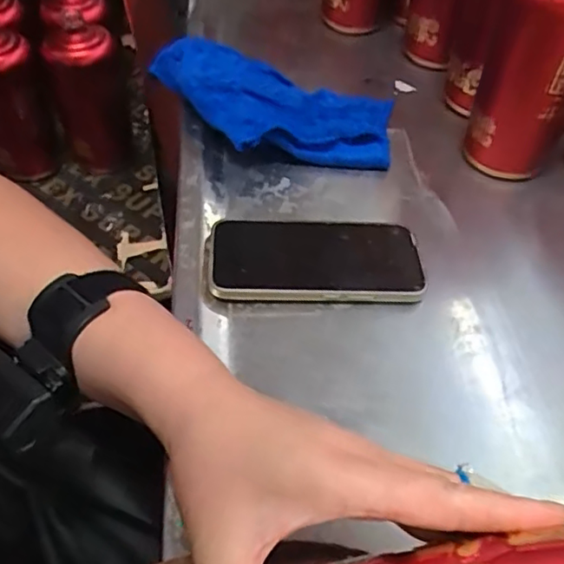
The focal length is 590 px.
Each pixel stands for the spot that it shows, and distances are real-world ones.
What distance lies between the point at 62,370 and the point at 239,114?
0.277m

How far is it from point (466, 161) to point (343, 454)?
377 mm

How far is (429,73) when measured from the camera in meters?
0.631

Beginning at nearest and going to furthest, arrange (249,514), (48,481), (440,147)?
(249,514)
(48,481)
(440,147)

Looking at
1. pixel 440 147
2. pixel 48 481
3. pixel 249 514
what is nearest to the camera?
pixel 249 514

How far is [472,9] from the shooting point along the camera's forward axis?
58.0cm

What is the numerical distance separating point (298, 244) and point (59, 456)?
224 millimetres

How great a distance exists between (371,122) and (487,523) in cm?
40.5

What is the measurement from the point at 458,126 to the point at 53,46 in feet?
1.421

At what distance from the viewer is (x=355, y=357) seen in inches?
15.82

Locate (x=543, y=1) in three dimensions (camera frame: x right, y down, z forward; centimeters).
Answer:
(19.1, -20.5, 43.1)

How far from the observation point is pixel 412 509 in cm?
21.8

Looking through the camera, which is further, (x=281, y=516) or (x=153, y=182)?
(x=153, y=182)

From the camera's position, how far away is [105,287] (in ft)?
1.020

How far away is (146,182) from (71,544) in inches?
18.00

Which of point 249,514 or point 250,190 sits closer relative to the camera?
point 249,514

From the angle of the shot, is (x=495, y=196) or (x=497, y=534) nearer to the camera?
(x=497, y=534)

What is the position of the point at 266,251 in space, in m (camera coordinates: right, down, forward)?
(-0.011, -0.023, 0.434)

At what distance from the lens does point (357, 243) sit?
441mm

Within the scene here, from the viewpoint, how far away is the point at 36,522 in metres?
0.369

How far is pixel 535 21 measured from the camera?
47.9 centimetres

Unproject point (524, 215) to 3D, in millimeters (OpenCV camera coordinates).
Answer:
(206, -56, 501)

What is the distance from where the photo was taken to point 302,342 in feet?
1.345
